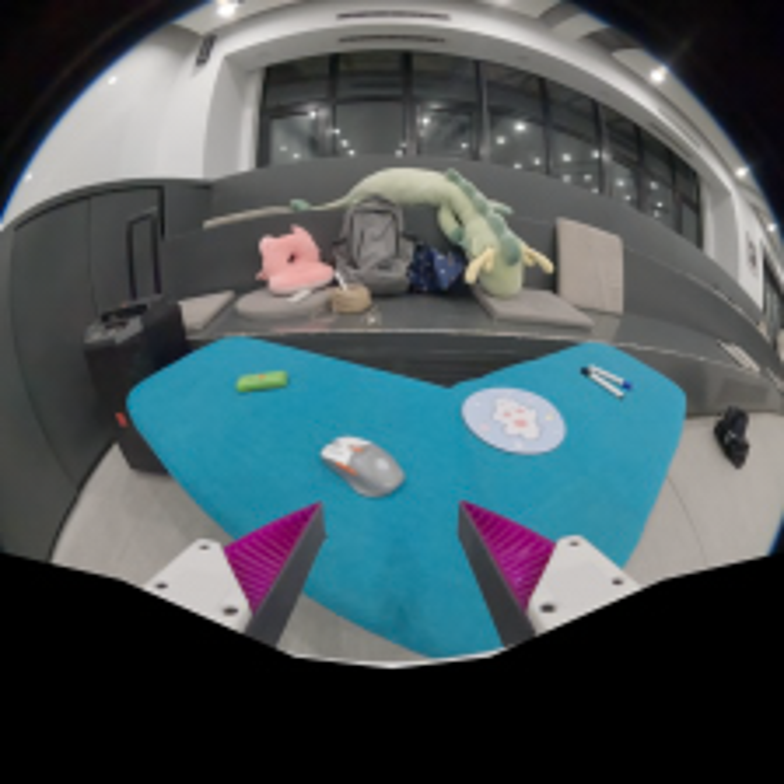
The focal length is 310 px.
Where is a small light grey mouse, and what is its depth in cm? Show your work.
Position in the image: (365, 467)
Edges: (348, 479), (377, 449)
Apparent size = √((377 - 348)² + (479 - 449)²) = 42 px
Real size ≈ 5.7 cm
Depth = focal length · real size / apparent size = 310 · 5.7 / 42 = 42.1 cm
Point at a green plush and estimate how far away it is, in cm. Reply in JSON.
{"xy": [470, 218], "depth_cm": 111.5}
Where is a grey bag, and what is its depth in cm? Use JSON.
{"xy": [372, 250], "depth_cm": 116.7}
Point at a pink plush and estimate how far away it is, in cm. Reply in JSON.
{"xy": [288, 264], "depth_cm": 122.3}
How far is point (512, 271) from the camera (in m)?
1.090
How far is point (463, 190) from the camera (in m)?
1.098
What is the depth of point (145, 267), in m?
1.105
